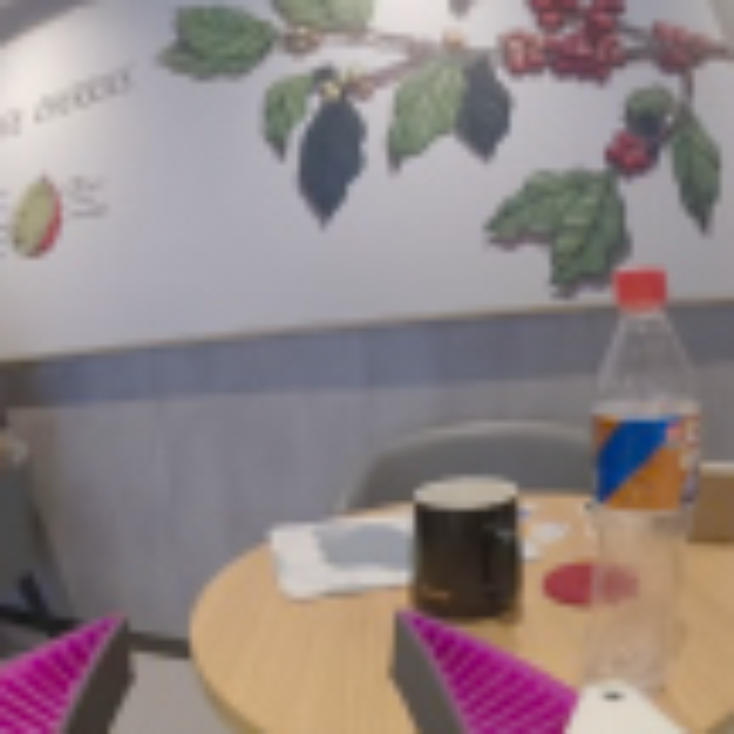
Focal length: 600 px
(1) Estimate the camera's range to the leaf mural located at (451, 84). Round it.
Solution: 5 feet
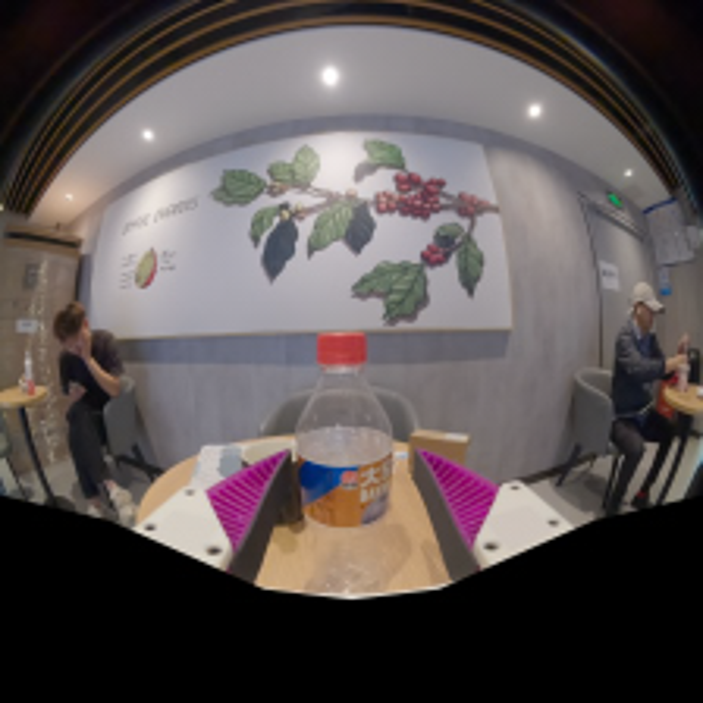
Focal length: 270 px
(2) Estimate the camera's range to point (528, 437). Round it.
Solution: 4 feet
